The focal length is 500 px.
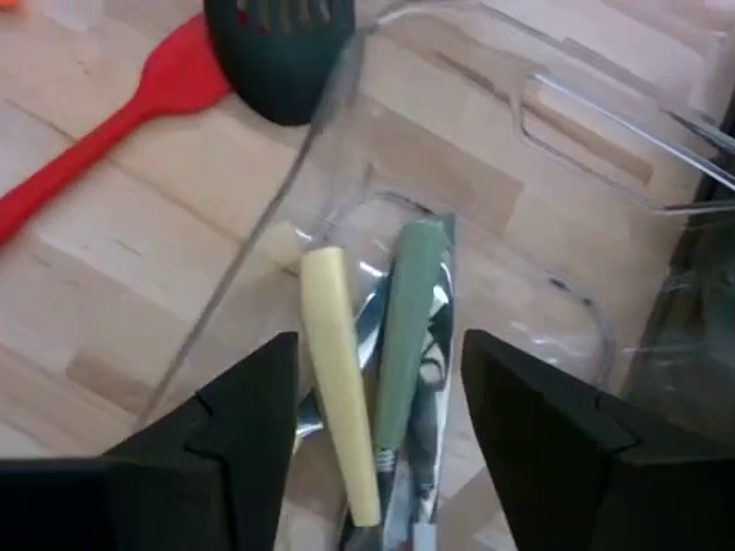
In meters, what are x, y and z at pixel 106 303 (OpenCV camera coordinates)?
(-0.118, 0.013, 0.220)

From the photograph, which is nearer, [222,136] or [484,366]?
[484,366]

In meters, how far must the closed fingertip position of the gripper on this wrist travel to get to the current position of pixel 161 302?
0.152

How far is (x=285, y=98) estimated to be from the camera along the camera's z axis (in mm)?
237

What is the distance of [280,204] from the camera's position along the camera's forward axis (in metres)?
0.239

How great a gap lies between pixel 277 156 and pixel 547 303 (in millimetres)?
151

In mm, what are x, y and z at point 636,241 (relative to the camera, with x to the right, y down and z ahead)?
(139, -18, 265)

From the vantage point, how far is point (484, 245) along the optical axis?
0.821ft

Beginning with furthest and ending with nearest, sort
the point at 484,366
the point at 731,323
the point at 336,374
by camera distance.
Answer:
1. the point at 731,323
2. the point at 336,374
3. the point at 484,366

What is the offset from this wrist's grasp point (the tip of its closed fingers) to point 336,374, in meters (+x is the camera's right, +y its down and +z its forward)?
(-0.017, 0.016, 0.065)

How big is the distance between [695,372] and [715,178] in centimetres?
10.6

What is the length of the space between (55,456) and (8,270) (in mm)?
85

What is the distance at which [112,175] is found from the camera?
22.8cm

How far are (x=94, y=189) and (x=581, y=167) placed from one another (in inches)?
9.53

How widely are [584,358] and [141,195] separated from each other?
22.7 cm

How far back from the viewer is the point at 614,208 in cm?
26.5

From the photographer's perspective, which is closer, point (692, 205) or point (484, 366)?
point (484, 366)

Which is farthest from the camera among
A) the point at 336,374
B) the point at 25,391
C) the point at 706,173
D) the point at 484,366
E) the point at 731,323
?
the point at 706,173

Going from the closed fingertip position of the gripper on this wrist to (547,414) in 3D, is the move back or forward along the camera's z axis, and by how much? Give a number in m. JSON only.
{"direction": "back", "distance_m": 0.035}

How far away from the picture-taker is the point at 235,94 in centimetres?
24.3

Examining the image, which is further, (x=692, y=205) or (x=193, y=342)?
(x=692, y=205)

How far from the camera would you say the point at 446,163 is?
0.254m

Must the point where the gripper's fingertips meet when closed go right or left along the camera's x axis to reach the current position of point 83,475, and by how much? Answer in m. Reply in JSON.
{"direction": "left", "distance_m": 0.025}

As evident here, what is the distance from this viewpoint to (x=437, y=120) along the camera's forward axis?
25.6 cm

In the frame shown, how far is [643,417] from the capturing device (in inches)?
2.78

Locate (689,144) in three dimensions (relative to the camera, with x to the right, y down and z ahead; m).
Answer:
(0.176, -0.071, 0.279)

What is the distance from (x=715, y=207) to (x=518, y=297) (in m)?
0.119
